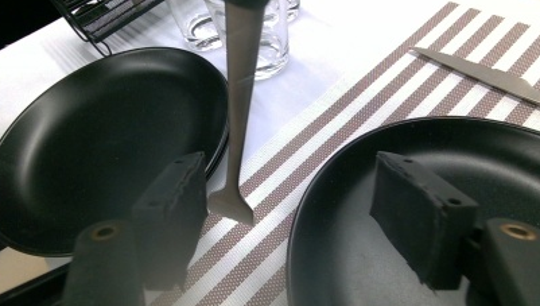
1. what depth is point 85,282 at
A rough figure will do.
5 cm
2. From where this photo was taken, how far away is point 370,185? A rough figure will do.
21 cm
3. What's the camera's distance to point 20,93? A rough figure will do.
35 cm
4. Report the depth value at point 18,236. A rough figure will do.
20 cm
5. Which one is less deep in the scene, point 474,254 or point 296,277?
Point 474,254
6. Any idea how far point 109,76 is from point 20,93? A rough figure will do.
15 cm
